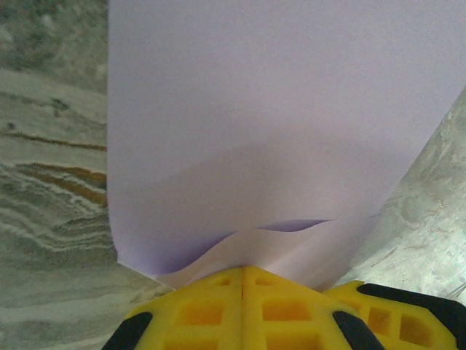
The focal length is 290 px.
> Find how much the paper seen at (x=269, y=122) is above or below the end effector axis, per the wrist camera. In mm, please. Return JSON. Positive means up.
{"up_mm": 55}
> Need the left-right offset of the paper wrt the fingertips. In mm, please. Return JSON. Positive means left.
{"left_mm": -6}
